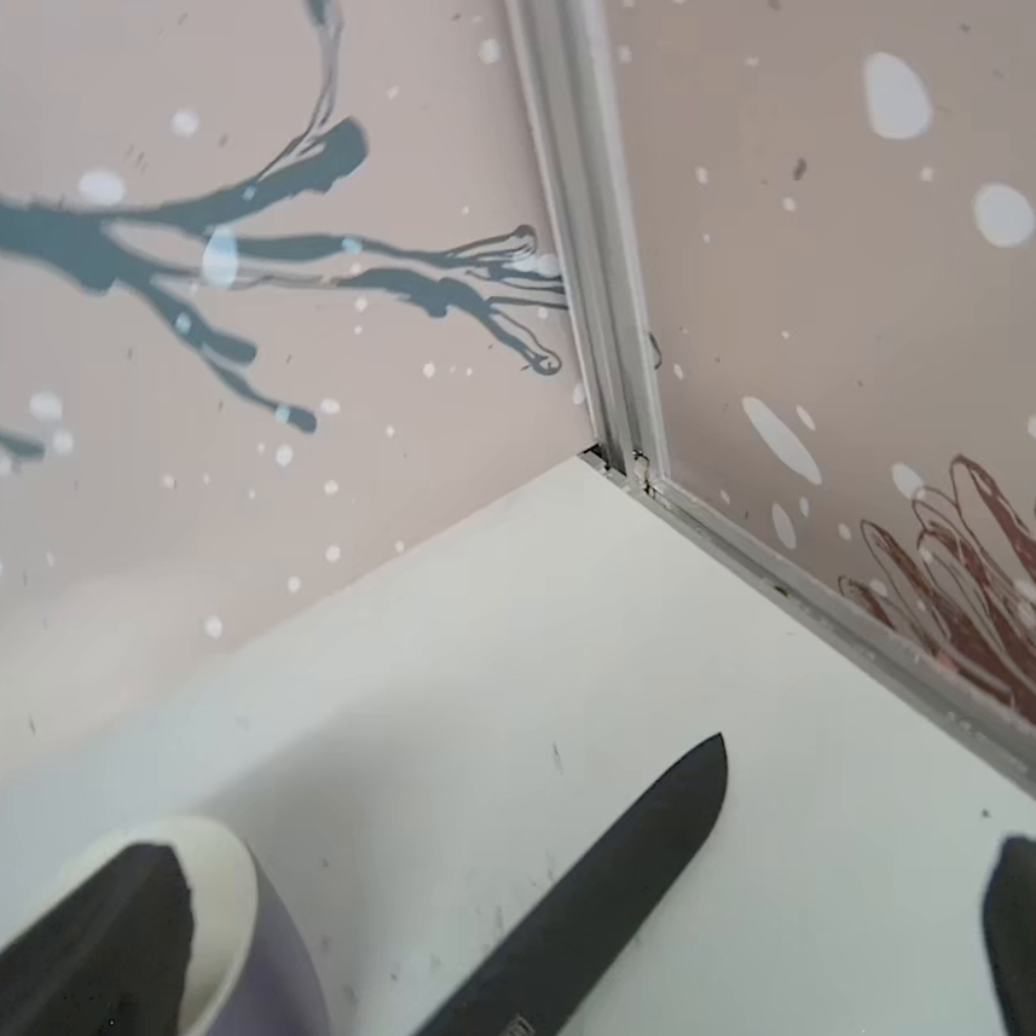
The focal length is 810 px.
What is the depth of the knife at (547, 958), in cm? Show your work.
True size ≈ 3.4 cm
Opposite edges: (515, 927), (586, 994)
Size in pixels = sqrt((586 - 515)^2 + (994 - 927)^2) = 98 px
Depth = focal length * true size / size in pixels = 810 * 3.4 / 98 = 28.1 cm
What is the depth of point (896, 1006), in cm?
27.6
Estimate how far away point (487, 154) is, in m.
0.49
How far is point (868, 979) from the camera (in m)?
0.28
